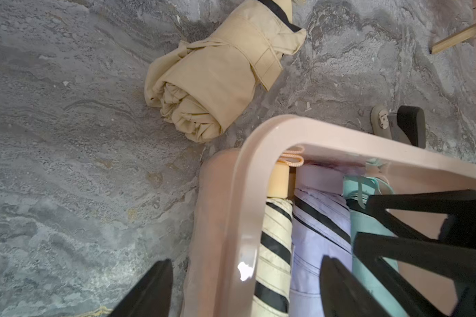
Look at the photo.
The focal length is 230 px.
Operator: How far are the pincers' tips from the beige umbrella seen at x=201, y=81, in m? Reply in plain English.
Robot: Roughly 0.125 metres.
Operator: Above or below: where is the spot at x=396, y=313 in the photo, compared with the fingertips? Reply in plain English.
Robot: The spot at x=396, y=313 appears below the fingertips in the photo.
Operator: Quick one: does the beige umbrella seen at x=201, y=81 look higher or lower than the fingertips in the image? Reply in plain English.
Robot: In the image, the beige umbrella seen at x=201, y=81 appears higher than the fingertips.
